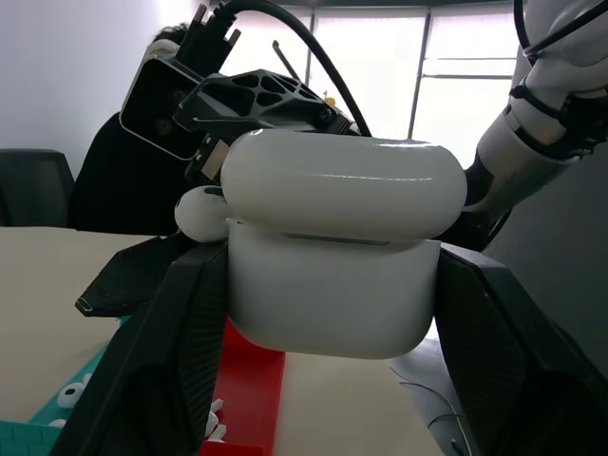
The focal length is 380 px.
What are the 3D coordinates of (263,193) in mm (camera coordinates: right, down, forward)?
(-8, -7, 77)

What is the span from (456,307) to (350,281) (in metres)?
0.024

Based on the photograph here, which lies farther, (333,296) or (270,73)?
(270,73)

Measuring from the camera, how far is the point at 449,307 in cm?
8.4

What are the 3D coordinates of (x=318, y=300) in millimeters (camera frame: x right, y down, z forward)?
(3, 16, 85)

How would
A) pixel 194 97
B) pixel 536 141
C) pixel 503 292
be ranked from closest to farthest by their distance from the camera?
1. pixel 503 292
2. pixel 194 97
3. pixel 536 141

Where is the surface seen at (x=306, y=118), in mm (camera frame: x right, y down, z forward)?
(1, -43, 144)

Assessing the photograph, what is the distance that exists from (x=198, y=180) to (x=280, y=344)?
0.104 m

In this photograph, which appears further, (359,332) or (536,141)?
(536,141)

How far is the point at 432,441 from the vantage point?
287mm

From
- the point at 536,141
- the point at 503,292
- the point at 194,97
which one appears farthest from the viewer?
the point at 536,141

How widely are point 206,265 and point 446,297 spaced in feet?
0.178

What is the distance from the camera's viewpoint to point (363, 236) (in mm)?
80

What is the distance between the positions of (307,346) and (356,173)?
0.042 meters

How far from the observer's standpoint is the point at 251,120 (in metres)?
0.125

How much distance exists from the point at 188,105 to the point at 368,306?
95mm

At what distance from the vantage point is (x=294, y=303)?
0.279 feet

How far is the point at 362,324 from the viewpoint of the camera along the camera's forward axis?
0.277 ft

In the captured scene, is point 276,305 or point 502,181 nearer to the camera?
point 276,305

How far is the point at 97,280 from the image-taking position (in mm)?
123

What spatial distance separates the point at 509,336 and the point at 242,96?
0.413ft

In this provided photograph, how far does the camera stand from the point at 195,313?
0.066m

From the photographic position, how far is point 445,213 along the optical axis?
0.076 metres
